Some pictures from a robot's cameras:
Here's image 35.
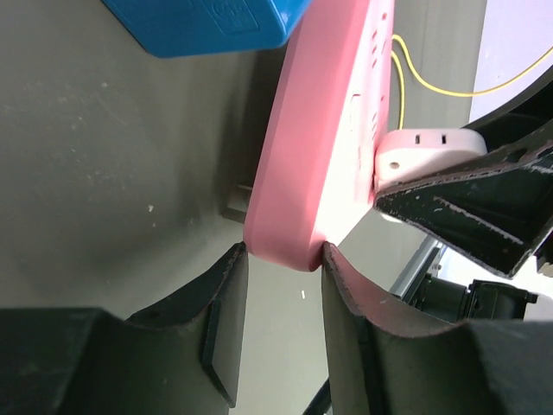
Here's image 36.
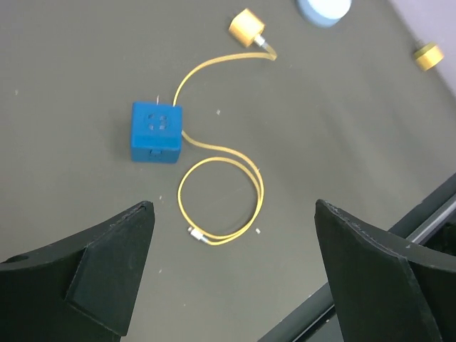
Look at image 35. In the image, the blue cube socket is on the left.
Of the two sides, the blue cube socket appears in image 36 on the left.
